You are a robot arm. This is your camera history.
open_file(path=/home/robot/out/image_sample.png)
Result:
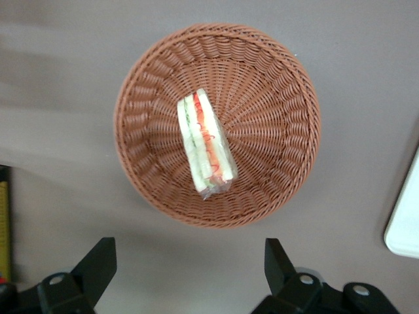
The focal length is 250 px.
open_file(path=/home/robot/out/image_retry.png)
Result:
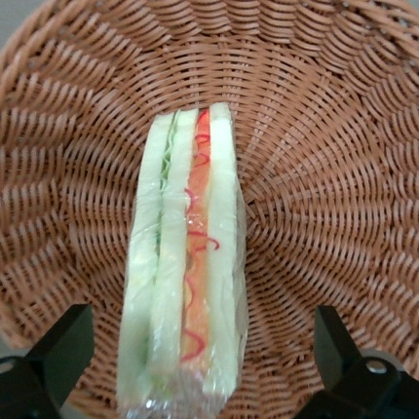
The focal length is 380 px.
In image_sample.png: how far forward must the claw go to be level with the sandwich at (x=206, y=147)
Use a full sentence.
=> The approach-axis offset between the TCP and the sandwich at (x=206, y=147) is 166 mm.
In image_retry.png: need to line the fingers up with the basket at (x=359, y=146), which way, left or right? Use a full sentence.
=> In the photo, the basket at (x=359, y=146) is found to the right of the gripper.
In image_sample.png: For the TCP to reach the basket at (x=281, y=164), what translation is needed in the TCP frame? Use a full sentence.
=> The end effector reaches the basket at (x=281, y=164) with its fingertips after moving 125 mm right, 6 mm up and 243 mm forward.
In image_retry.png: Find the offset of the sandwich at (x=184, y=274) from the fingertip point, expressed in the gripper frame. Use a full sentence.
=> Getting the fingertips onto the sandwich at (x=184, y=274) requires moving 9 mm left, 17 mm up and 1 mm forward.
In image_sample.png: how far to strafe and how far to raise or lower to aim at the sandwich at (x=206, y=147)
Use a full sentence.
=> In the wrist camera view, aligning the jaws with the sandwich at (x=206, y=147) takes a move of 6 mm right and 42 mm up.
